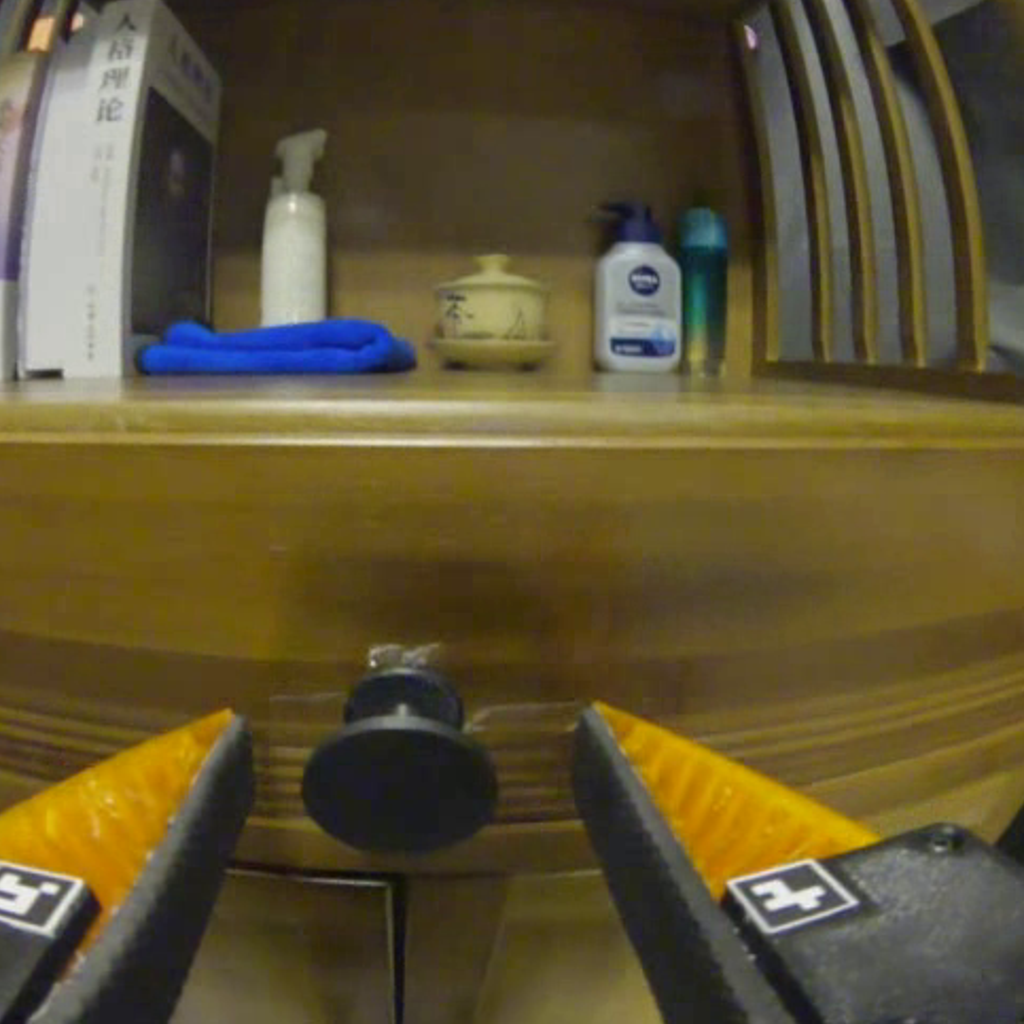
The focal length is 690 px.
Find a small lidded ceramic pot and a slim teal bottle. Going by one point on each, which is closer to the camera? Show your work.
Small lidded ceramic pot: at (492, 308), depth ≈ 40.6 cm
Slim teal bottle: at (707, 283), depth ≈ 46.1 cm
Depths: 40.6 < 46.1
Answer: small lidded ceramic pot
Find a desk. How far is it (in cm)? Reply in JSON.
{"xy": [849, 412], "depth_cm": 14.1}
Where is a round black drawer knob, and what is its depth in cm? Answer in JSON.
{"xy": [397, 766], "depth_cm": 11.1}
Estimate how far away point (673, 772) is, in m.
0.109
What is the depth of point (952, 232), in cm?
23.9
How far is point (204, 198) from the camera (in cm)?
44.4
